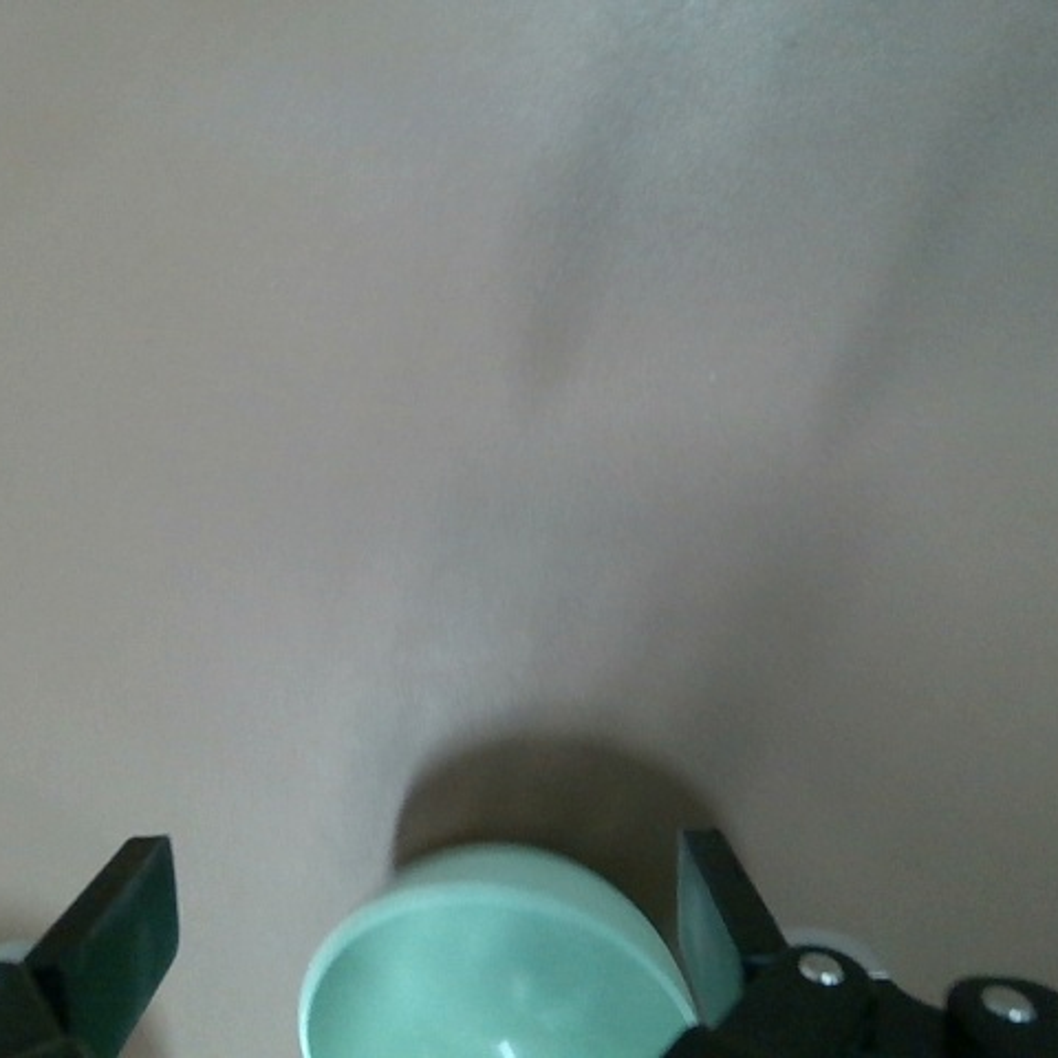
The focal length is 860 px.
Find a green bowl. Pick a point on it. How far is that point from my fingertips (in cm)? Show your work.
Where the fingertips would meet: at (432, 843), depth ≈ 16.4 cm
Green bowl: at (494, 948), depth ≈ 30.6 cm
Forward = object depth - fingertip depth = 30.6 - 16.4 = 14.2 cm
Right of the fingertips ≈ 1.3 cm
Down from the fingertips ≈ 9.0 cm
Straight-line distance = √(forward² + right² + down²) = √(14.2² + 1.3² + 9.0²) = 16.9 cm
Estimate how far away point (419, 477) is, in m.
0.279
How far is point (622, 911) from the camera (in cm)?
27.4
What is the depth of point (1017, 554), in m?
0.250
